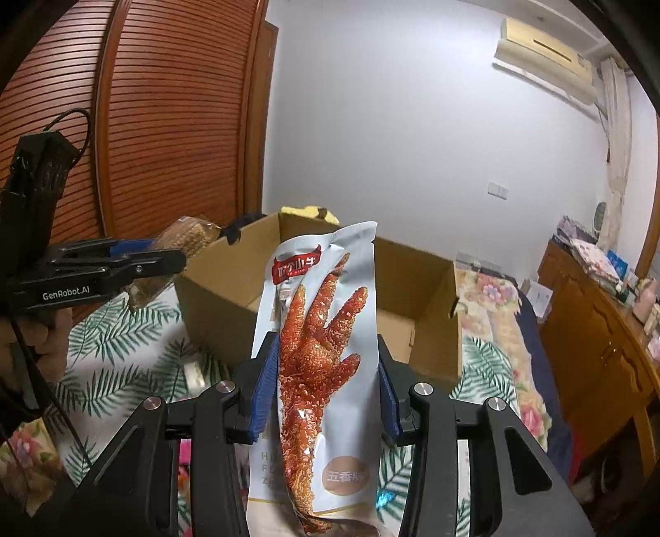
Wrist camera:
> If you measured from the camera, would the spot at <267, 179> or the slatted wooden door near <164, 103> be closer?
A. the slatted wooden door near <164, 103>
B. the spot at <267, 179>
A
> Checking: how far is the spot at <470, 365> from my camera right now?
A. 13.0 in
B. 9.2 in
A
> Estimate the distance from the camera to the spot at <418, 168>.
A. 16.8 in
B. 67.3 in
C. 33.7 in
B
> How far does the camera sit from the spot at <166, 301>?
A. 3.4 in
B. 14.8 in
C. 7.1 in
B
